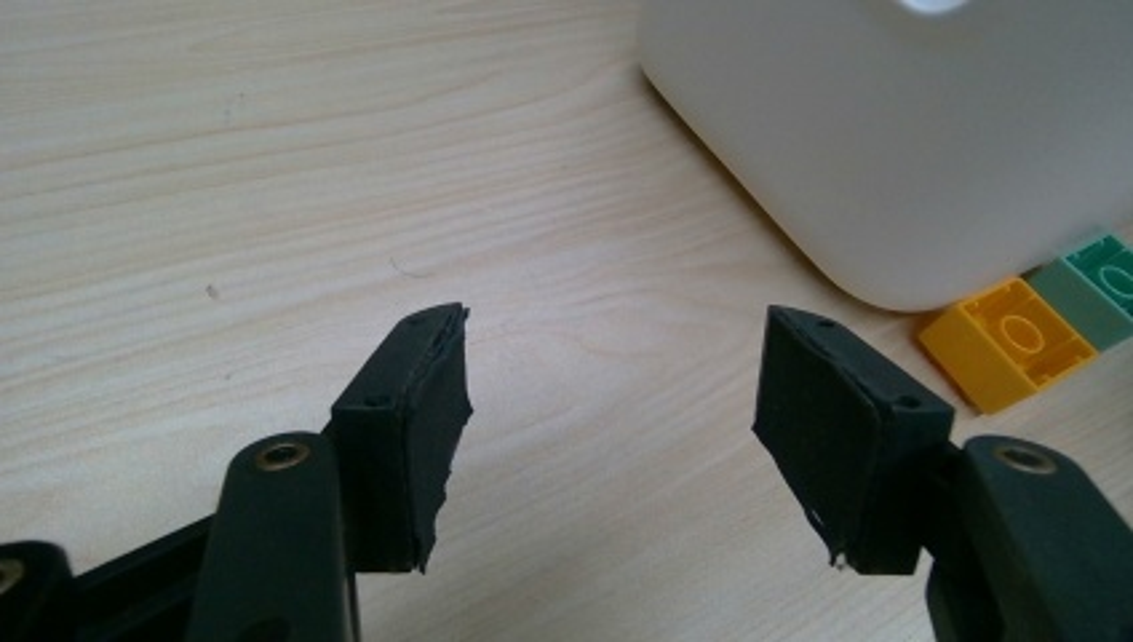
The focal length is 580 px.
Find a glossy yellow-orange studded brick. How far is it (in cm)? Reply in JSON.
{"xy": [1000, 341], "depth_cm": 17.2}
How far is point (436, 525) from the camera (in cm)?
14.0
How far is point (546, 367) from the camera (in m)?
0.168
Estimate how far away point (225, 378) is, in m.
0.152
